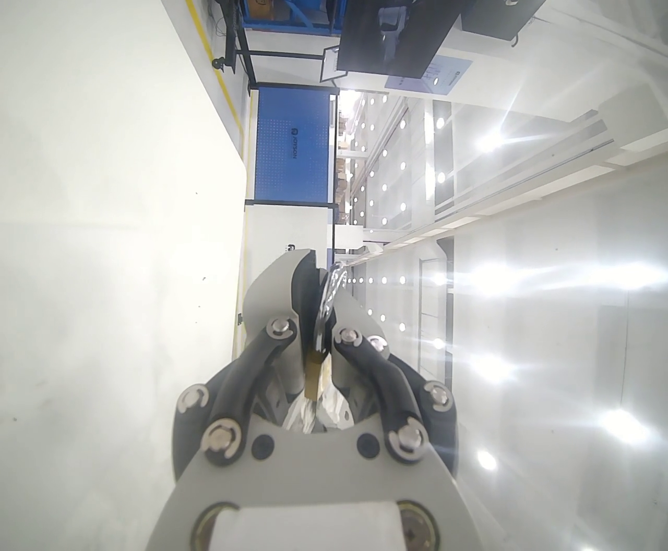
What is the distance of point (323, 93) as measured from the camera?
9.979ft

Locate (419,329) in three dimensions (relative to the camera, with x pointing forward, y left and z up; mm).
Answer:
(6139, -2359, -1331)

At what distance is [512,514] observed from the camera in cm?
400.7

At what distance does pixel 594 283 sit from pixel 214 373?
187.65 inches

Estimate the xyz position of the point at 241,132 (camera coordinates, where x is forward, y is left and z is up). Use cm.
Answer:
(285.2, 95.5, 166.2)

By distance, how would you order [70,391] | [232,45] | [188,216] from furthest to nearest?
[232,45] → [188,216] → [70,391]

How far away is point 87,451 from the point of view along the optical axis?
17.4cm

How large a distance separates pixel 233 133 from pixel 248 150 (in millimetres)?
461

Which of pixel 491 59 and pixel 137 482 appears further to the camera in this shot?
pixel 491 59

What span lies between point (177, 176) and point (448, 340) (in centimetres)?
605.2

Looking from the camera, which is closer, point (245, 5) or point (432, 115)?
point (245, 5)

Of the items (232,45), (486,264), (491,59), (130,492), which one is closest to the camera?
(130,492)

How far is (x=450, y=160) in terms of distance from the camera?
511.9cm

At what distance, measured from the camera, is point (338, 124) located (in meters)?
3.126

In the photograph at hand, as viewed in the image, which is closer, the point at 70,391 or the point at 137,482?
the point at 70,391

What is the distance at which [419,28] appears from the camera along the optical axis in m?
1.722

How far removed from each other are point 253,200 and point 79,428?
3119 mm

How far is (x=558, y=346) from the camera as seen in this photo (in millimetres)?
3559

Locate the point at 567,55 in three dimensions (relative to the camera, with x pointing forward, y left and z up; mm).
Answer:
(2463, -2781, 2517)

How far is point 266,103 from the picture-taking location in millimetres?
2974

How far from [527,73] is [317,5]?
103.14 inches

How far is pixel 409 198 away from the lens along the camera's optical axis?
6.146m

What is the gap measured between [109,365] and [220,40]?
9.181 ft
